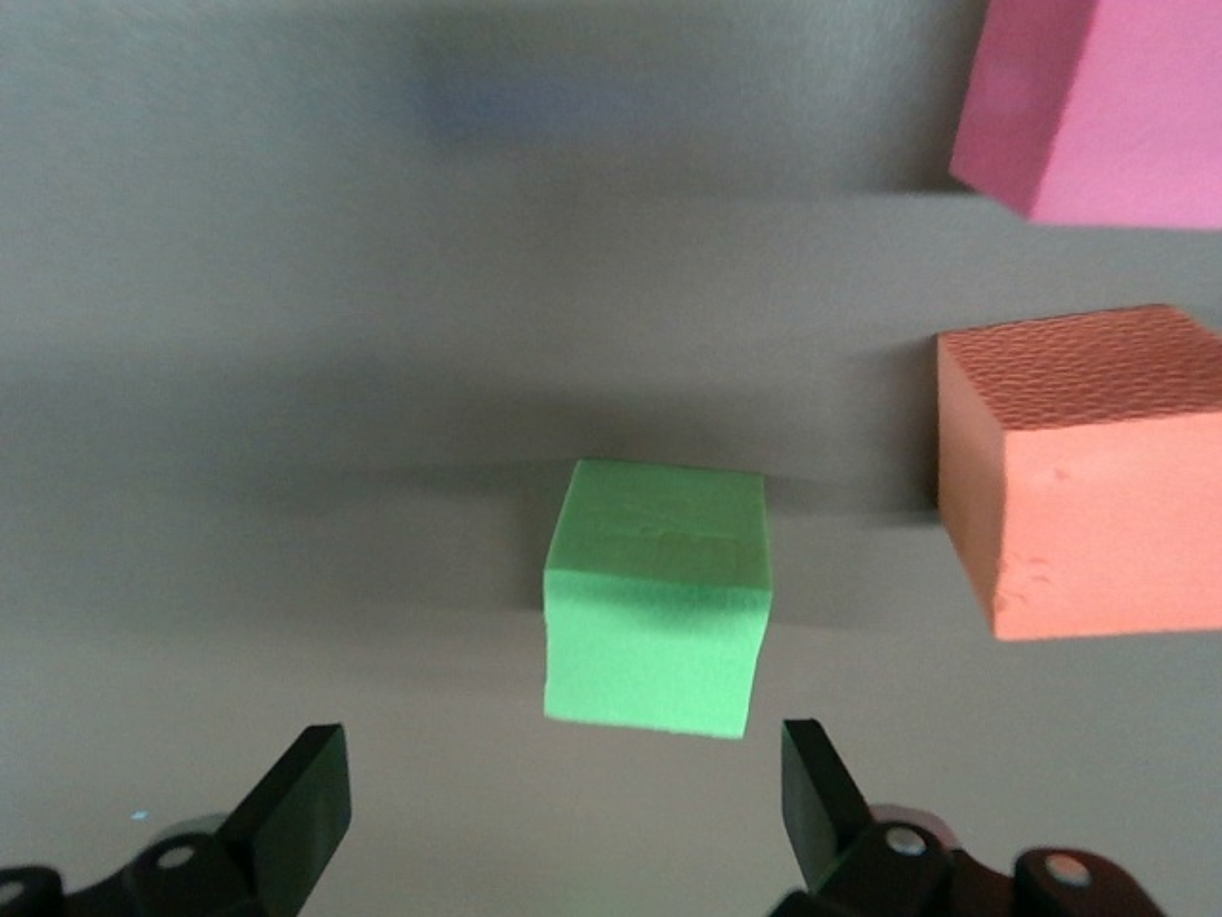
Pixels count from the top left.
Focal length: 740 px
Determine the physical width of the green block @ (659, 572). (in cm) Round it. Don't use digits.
Six centimetres
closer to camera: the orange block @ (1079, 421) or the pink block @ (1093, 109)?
The pink block
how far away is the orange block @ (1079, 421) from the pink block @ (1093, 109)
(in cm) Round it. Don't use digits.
Six centimetres
